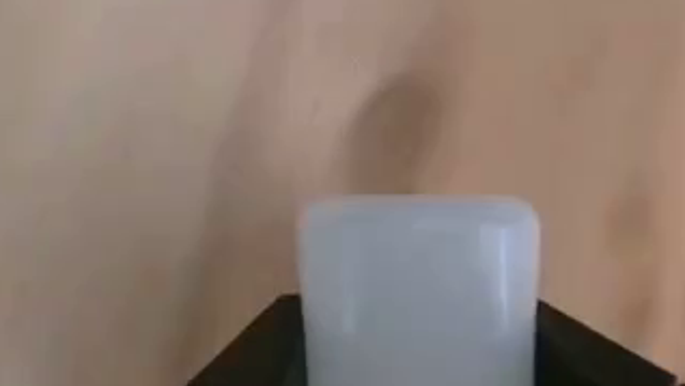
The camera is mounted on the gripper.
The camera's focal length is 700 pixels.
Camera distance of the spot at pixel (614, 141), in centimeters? 13.7 centimeters
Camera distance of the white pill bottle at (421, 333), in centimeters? 8.8 centimeters
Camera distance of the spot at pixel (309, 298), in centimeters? 9.2 centimeters
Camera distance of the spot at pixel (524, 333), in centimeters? 9.0 centimeters
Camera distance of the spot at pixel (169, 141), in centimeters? 12.8 centimeters
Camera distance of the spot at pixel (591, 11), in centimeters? 14.2 centimeters
